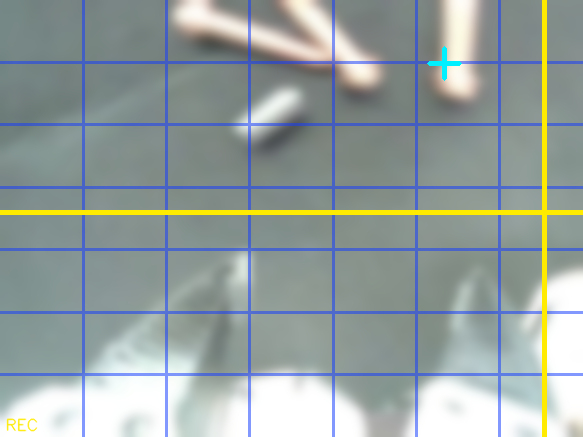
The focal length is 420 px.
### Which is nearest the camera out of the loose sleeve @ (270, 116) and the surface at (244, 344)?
the loose sleeve @ (270, 116)

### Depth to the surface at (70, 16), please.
0.213 metres

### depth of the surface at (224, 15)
0.212 metres

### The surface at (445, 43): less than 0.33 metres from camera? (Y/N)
Y

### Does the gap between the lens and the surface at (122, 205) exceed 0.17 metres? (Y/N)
Y

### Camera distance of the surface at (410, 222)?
0.254 metres

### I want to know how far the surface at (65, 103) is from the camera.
0.228 metres

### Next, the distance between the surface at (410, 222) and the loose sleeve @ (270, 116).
0.105 metres

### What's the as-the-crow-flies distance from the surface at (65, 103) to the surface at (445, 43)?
0.207 metres

